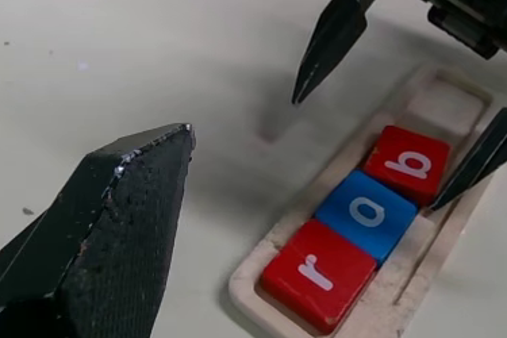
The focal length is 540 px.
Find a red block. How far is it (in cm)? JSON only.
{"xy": [321, 272], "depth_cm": 20.1}
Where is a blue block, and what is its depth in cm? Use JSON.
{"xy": [369, 214], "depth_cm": 22.4}
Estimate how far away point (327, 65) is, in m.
0.238
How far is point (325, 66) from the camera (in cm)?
23.8
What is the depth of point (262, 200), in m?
0.228
